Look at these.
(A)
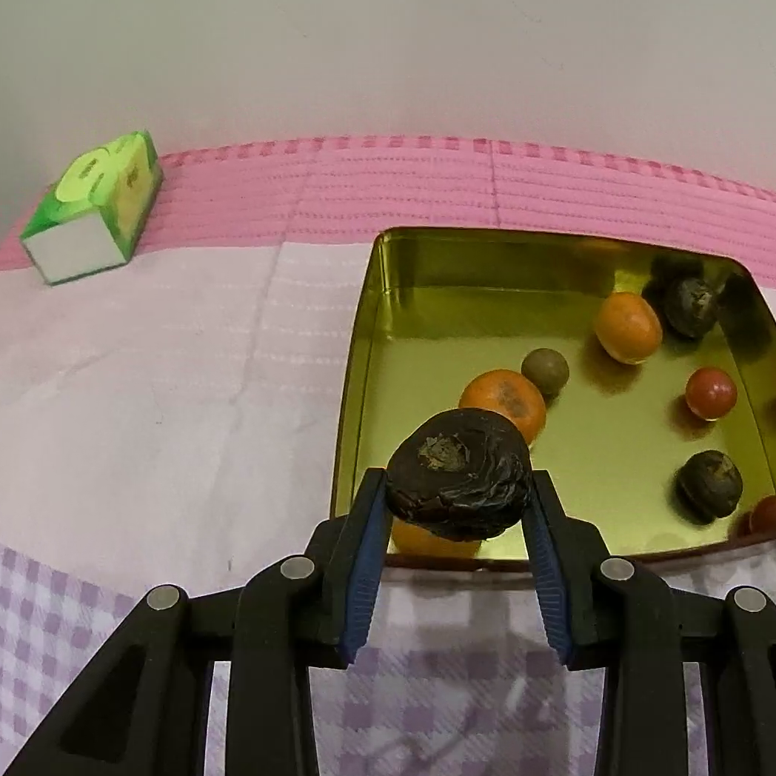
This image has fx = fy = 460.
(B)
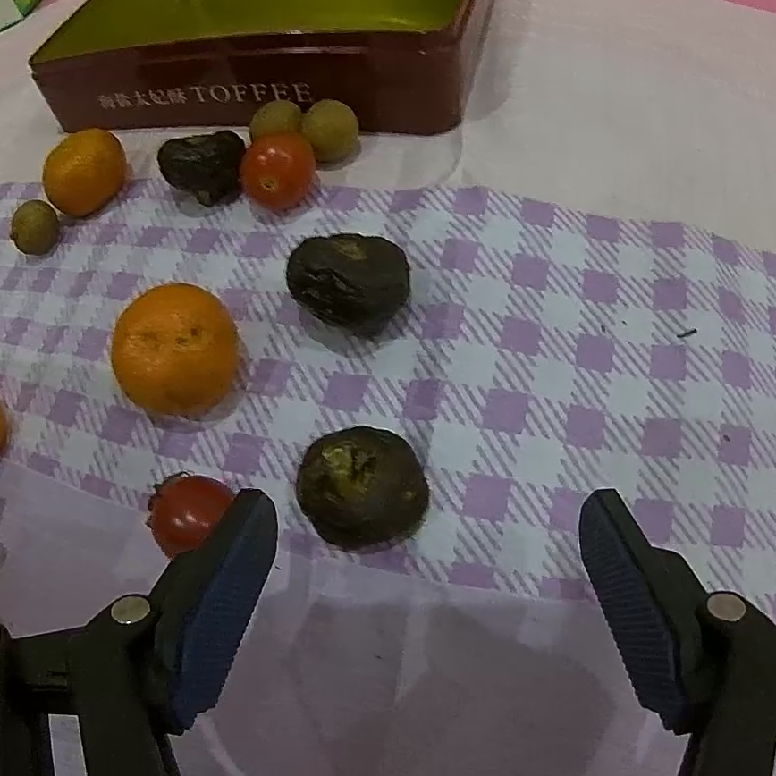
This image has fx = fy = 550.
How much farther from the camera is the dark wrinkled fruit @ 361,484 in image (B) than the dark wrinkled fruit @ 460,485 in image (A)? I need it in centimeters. 3.4 cm
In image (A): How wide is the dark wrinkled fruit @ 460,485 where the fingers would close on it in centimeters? 3.6 cm
